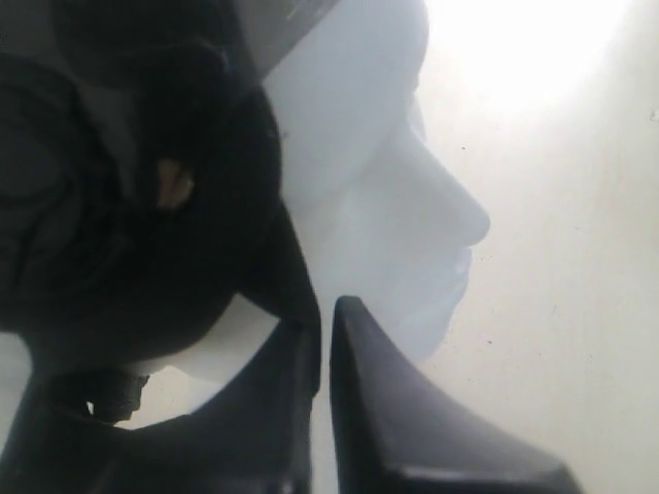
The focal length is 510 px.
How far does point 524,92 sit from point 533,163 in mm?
91

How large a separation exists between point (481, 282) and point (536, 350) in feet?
0.21

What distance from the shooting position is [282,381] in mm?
78

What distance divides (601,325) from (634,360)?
2.9 centimetres

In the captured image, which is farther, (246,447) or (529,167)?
(529,167)

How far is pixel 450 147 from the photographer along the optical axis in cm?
48.4

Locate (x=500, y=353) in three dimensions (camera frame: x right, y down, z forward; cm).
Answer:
(12.3, 9.2, 36.4)

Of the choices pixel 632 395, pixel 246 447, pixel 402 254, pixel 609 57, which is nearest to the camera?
pixel 246 447

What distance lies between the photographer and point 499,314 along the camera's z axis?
38.1 centimetres

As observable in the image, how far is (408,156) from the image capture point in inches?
5.25

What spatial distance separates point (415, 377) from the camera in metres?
0.08

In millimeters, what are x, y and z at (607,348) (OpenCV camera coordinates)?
(191, 85, 351)

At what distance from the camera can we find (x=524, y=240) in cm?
41.1

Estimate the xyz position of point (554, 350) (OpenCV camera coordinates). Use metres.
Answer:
(0.158, 0.088, 0.357)

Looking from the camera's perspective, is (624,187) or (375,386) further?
(624,187)

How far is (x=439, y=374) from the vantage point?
365 mm

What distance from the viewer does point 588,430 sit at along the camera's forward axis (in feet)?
1.07

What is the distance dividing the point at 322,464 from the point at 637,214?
0.30m

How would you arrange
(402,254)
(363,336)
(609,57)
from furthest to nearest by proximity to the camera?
(609,57)
(402,254)
(363,336)

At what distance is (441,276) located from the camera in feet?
0.54

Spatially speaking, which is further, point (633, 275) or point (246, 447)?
point (633, 275)

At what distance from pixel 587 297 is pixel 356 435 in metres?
0.35
